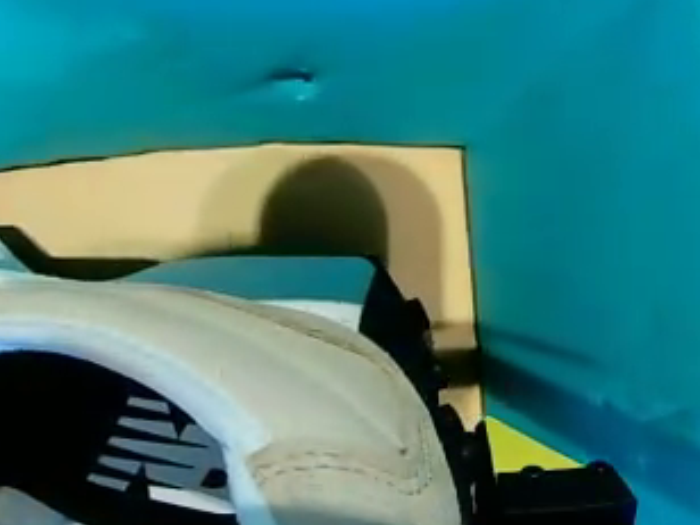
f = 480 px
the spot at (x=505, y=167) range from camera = 16 centimetres.
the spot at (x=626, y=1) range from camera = 8 centimetres.
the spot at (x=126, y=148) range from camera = 17 centimetres.
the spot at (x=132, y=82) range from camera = 12 centimetres.
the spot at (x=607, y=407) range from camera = 11 centimetres.
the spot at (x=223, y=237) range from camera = 18 centimetres.
